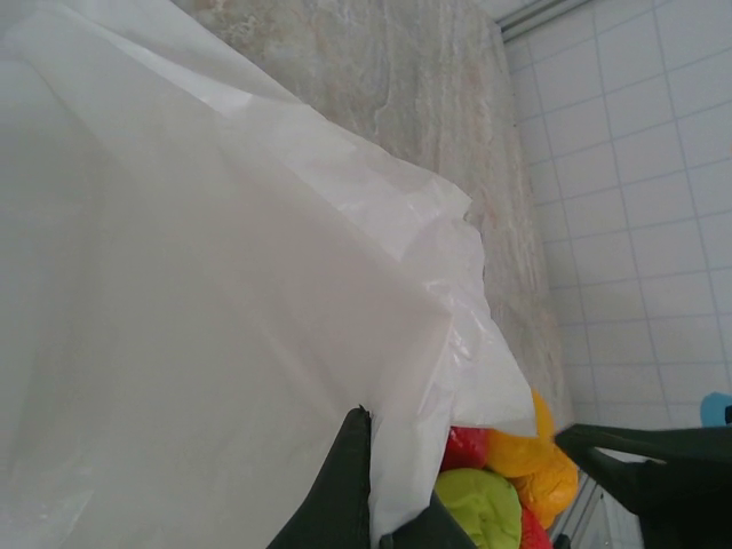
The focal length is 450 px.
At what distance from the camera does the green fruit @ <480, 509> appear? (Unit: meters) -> 0.275m
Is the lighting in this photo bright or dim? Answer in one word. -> Dim
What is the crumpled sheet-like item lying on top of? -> It is lying on a stone-patterned countertop.
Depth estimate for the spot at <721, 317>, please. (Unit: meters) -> 0.619m
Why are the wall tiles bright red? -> The wall tiles aren't red; they are a pale whitish colour.
